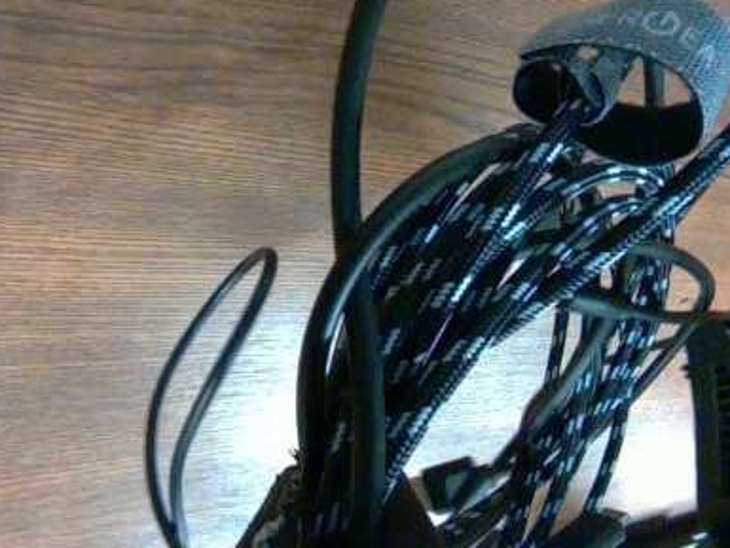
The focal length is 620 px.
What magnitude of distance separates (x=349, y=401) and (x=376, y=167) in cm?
20.5

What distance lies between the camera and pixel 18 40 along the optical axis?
19.6cm

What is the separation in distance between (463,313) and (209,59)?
168 millimetres

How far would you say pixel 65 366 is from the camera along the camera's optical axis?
0.246 meters

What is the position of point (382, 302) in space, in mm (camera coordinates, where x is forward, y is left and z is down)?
(97, -3, 5)

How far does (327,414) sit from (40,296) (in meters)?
0.187

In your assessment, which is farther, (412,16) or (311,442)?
(412,16)

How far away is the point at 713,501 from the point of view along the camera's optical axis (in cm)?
23.2

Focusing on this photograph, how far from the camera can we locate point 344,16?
0.244 m

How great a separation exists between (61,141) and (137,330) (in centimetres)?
8.2

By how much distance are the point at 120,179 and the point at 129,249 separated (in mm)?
28

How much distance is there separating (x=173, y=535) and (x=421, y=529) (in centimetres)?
27.5

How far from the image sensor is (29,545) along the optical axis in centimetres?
27.0

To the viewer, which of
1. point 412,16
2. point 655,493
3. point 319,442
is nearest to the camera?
point 319,442

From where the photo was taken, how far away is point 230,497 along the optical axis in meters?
0.314

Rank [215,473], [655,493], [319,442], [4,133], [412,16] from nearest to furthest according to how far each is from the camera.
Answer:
[319,442], [4,133], [412,16], [215,473], [655,493]

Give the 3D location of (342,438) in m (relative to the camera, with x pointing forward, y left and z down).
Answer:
(0.084, 0.003, 0.023)

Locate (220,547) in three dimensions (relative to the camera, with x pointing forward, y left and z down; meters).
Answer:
(0.325, 0.077, 0.146)

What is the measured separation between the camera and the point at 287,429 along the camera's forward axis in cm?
31.4

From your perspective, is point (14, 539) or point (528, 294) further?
point (14, 539)

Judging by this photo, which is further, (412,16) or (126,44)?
(412,16)

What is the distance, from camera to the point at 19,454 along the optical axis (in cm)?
25.1

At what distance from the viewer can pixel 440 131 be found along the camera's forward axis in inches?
11.30
